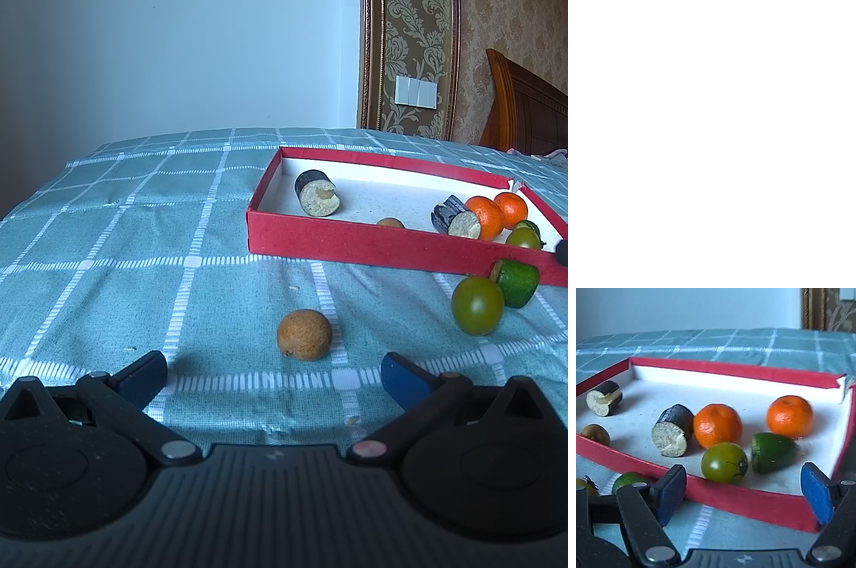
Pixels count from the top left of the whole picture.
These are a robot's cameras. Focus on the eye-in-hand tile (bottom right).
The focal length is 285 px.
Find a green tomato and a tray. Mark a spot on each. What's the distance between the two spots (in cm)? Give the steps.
Green tomato: at (725, 462), depth ≈ 19.9 cm
Tray: at (747, 497), depth ≈ 16.9 cm
Difference in the image plane ≈ 2.2 cm
Depth difference = 19.9 - 16.9 = 3.0 cm
Distance = √(difference in the image plane² + depth difference²) = √(2.2² + 3.0²) = 3.7 cm
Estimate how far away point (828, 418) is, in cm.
29.1
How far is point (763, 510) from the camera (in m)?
0.171
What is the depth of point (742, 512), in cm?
18.2
